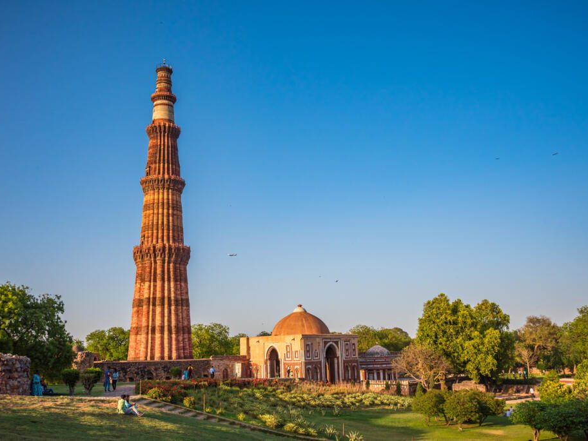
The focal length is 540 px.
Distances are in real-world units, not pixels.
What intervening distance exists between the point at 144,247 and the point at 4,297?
16.3m

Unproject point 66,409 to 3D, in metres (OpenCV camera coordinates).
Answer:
(-7.41, 6.13, 17.35)

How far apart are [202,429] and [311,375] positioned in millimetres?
29381

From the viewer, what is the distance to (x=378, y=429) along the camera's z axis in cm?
2902

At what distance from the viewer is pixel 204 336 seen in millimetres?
74135

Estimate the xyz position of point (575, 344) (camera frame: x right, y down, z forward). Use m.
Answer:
(23.04, 10.17, 44.57)

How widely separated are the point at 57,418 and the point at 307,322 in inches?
1485

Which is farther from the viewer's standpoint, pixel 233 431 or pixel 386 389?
pixel 386 389

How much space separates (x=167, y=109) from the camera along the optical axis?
50641 millimetres

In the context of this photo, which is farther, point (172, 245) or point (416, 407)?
point (172, 245)

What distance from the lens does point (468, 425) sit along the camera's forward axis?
3091cm

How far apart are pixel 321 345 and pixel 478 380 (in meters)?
15.0

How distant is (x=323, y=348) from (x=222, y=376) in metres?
9.53

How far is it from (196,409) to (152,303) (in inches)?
873

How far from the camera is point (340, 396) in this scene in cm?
3742

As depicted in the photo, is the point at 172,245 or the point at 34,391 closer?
the point at 34,391

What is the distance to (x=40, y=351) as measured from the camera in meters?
31.8

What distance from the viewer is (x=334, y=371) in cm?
5055

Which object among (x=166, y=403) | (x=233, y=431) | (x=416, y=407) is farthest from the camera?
(x=416, y=407)

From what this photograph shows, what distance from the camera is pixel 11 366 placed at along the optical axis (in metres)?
19.8

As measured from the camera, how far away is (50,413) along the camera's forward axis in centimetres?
1612

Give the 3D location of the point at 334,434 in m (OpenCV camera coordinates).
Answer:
(1.87, 9.82, 24.68)

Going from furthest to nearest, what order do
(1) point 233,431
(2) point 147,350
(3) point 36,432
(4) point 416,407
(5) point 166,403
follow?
(2) point 147,350 → (4) point 416,407 → (5) point 166,403 → (1) point 233,431 → (3) point 36,432
